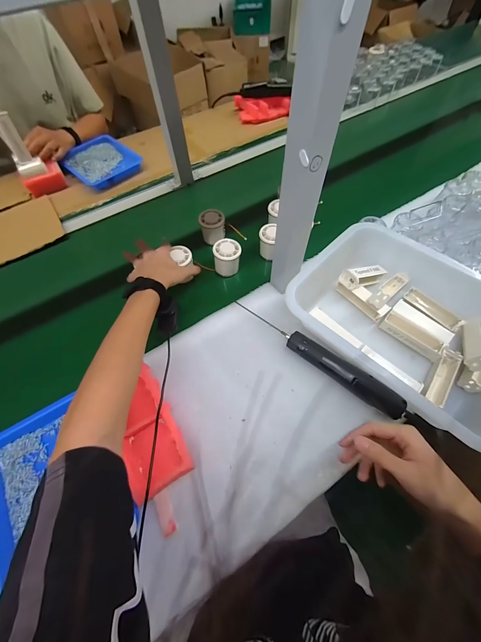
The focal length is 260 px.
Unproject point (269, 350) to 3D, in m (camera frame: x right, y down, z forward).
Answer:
(0.051, 0.053, 0.462)

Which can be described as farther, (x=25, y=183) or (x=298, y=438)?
(x=25, y=183)

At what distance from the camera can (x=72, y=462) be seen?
0.750 ft

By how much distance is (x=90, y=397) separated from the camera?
0.933 feet

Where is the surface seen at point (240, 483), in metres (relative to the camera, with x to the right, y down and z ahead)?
(0.000, 0.231, 0.369)

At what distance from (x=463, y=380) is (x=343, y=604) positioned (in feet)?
1.31

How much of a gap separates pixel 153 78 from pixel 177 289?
42.7cm

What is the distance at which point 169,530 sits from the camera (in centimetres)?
34.1

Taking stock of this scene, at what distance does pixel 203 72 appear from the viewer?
5.566 feet

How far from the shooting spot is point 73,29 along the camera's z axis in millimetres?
1652

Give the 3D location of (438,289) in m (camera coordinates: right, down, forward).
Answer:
(0.367, -0.058, 0.482)

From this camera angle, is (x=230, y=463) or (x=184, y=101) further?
(x=184, y=101)

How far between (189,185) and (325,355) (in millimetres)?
593

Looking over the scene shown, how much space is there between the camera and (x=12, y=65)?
0.68 metres

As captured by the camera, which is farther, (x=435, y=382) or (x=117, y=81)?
(x=117, y=81)

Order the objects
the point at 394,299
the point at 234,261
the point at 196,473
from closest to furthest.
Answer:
the point at 196,473 < the point at 394,299 < the point at 234,261

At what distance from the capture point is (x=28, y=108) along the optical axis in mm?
738

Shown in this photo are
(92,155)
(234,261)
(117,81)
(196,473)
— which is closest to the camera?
(196,473)

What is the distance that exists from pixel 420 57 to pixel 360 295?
3.533ft

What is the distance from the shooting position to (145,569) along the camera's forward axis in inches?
11.86

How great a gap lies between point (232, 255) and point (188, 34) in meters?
2.57

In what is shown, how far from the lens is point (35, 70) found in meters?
0.71

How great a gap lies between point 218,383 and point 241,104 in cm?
91.8
